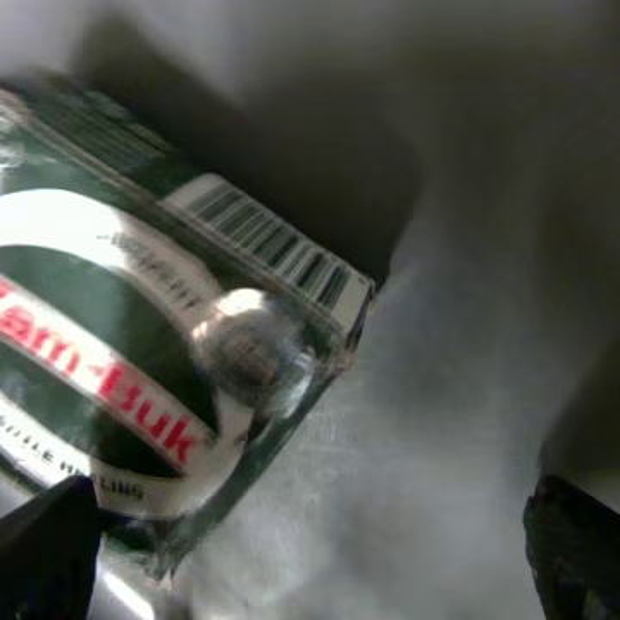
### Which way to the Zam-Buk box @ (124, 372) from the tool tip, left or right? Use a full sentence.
From the hand's current position, the Zam-Buk box @ (124, 372) is to the left.

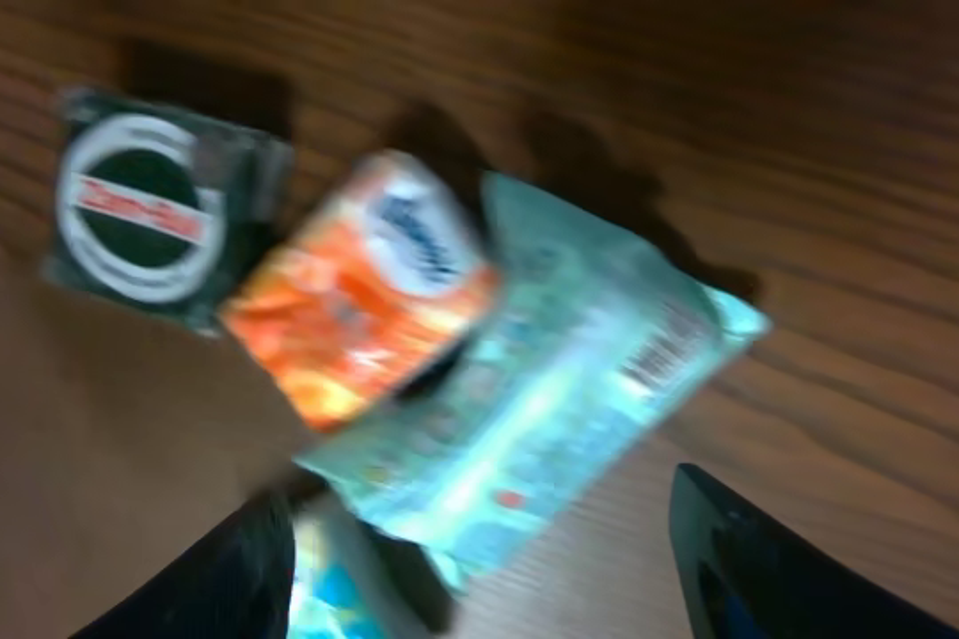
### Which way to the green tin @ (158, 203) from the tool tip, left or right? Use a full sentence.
From the hand's current position, the green tin @ (158, 203) is to the left.

